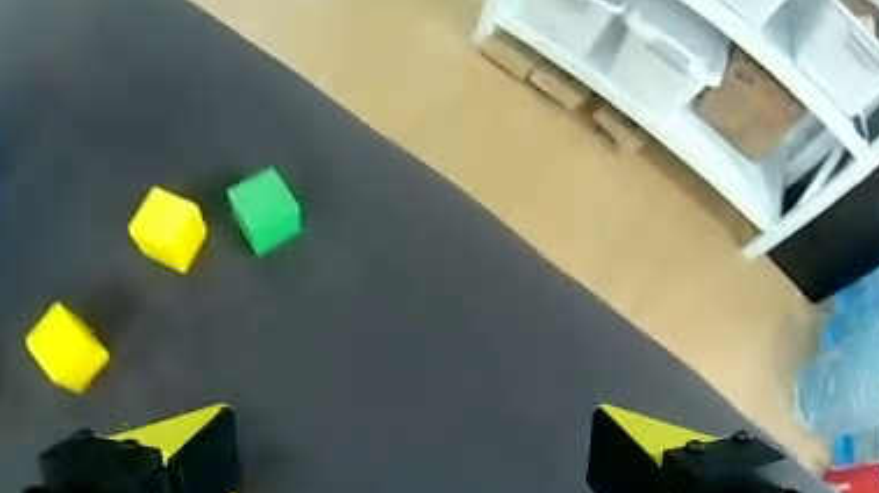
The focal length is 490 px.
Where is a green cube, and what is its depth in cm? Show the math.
Pixel: (263, 205)
Edge pixels: (250, 177), (282, 242)
Size in the image = sqrt((282 - 250)^2 + (242 - 177)^2) = 72 px
Actual size: about 4.0 cm
Distance from the camera = focal length * actual size / size in the image = 490 * 4.0 / 72 = 27.2 cm
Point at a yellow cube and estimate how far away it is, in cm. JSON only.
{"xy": [166, 229], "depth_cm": 23.4}
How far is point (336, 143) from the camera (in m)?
0.31
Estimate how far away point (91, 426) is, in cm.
20.2
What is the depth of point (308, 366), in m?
0.24
